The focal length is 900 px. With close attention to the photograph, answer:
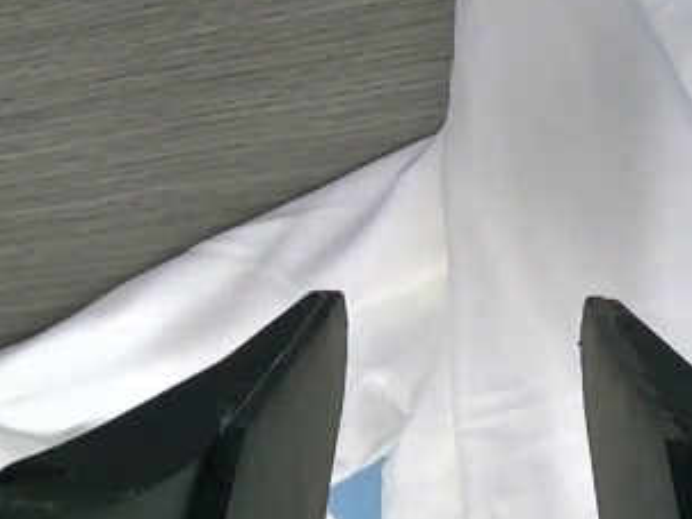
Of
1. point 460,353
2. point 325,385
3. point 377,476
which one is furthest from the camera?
point 377,476

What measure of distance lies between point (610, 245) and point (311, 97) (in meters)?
0.092

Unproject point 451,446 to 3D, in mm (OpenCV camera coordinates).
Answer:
(26, 46, 219)

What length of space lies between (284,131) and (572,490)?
4.58 inches

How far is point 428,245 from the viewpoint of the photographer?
0.221m

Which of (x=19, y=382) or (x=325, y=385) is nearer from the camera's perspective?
(x=325, y=385)

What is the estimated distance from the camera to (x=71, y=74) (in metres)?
0.258

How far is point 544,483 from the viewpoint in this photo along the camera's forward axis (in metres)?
0.209

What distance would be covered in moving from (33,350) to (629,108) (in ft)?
0.645

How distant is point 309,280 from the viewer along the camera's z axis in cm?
23.7

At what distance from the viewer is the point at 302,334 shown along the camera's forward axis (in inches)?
4.89

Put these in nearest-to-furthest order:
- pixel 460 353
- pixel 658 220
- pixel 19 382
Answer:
pixel 658 220 → pixel 460 353 → pixel 19 382

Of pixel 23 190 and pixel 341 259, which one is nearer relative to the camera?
pixel 341 259

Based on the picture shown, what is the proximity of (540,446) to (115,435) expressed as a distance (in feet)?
0.443

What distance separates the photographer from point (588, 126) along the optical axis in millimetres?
172

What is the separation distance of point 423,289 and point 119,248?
0.097m

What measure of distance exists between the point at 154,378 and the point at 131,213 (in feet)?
0.155

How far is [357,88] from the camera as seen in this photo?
22.8 centimetres

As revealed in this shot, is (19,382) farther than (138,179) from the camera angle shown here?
Yes

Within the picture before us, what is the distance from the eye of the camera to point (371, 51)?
0.224 meters

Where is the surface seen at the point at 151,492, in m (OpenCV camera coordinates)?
(-0.014, 0.017, 0.069)

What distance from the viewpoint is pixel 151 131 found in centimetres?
25.4

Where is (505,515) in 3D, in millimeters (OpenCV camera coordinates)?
(39, 62, 216)
